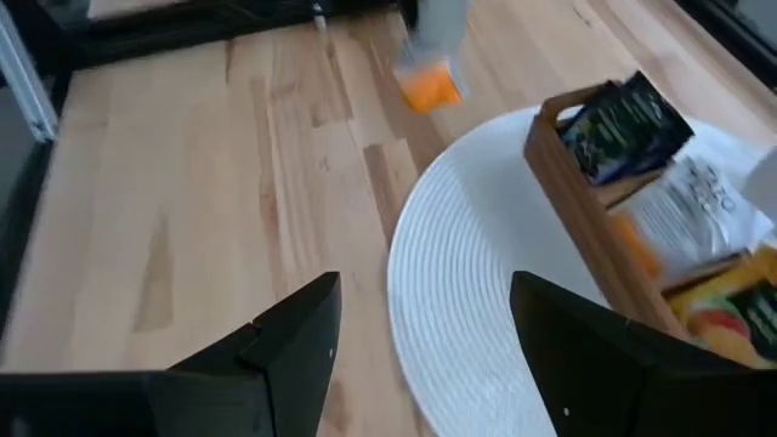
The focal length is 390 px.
- fingertips → the white Tazo sachet at pixel <686, 220>: 25 centimetres
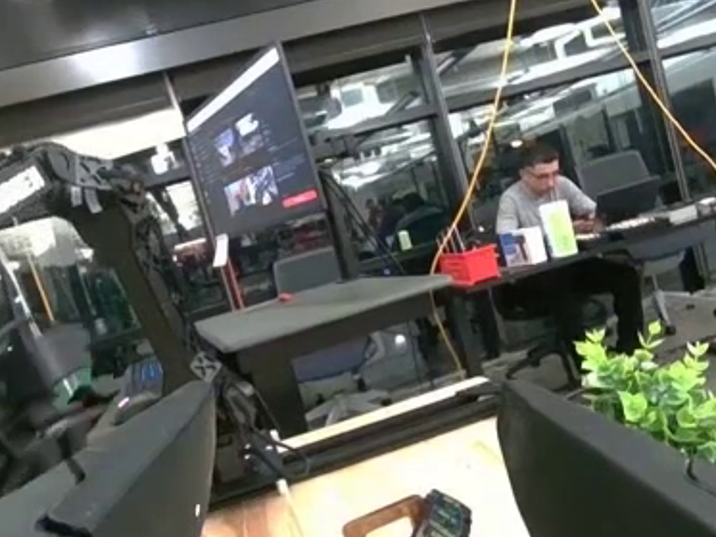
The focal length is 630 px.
- fingertips → the small green potted plant at pixel <640, 392>: 32 centimetres
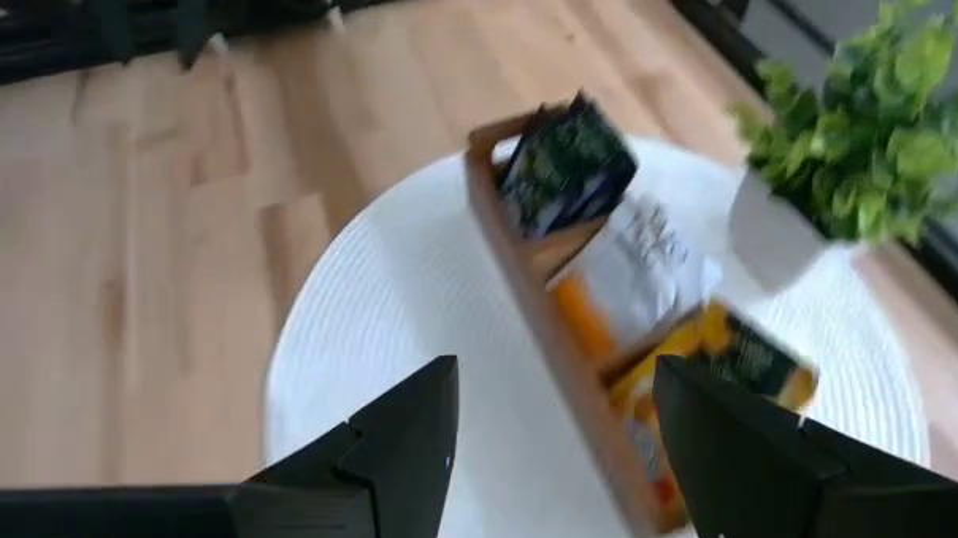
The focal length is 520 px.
- fingertips → the white Tazo sachet at pixel <639, 276>: 18 centimetres
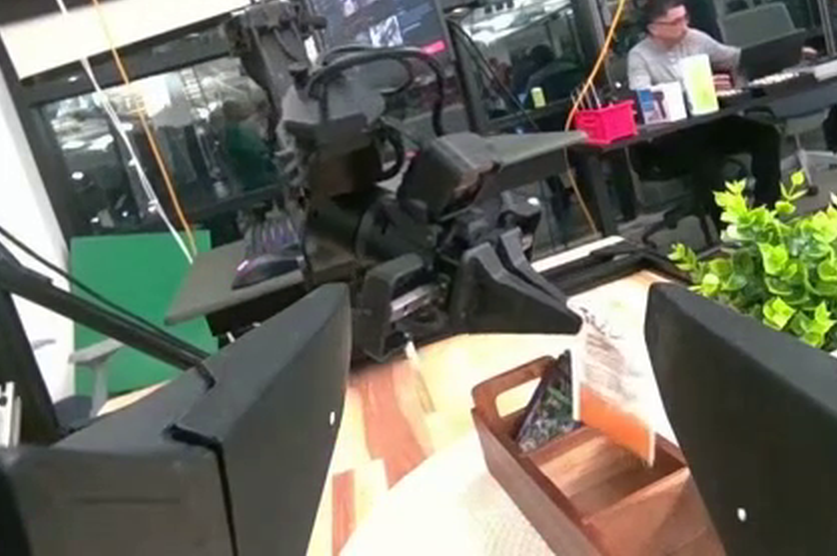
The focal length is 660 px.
- fingertips → the tray at pixel <657, 523>: 29 centimetres
